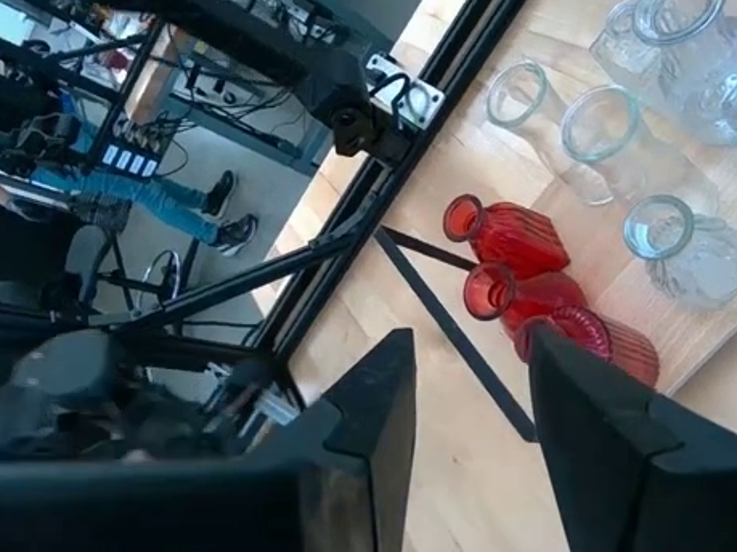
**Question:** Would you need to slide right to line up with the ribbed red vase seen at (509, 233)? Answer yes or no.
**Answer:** yes

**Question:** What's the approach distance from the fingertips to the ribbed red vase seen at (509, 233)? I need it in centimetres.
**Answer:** approx. 29.4 centimetres

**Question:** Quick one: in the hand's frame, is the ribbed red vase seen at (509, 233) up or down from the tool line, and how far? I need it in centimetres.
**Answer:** 6.4 centimetres down

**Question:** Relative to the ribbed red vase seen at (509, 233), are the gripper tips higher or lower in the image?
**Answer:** lower

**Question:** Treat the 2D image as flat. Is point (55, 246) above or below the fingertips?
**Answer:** above

